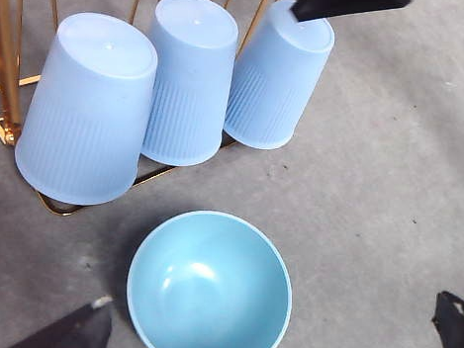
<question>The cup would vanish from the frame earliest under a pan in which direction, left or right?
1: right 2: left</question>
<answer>1</answer>
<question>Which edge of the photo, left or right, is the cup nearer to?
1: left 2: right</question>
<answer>1</answer>
